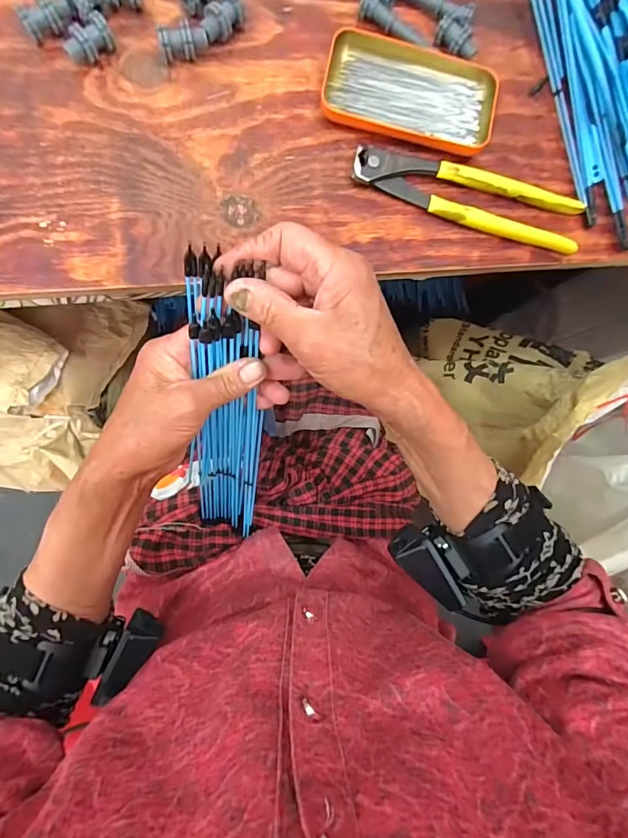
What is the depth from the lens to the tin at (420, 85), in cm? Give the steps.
Opposite edges: (325, 72), (494, 115)
Actual size across the view ≈ 14.7 cm
Size in pixels = √((494 − 325)² + (115 − 72)²) = 174 px
Focal length ≈ 440 px
Depth = focal length × actual size ÷ size in pixels = 440 × 14.7 ÷ 174 = 37.2 cm
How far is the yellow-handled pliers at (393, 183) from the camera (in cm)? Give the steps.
Opposite edges: (355, 155), (578, 244)
Actual size across the view ≈ 20.5 cm
Size in pixels = √((578 − 355)² + (244 − 155)²) = 240 px
Depth = focal length × actual size ÷ size in pixels = 440 × 20.5 ÷ 240 = 37.6 cm
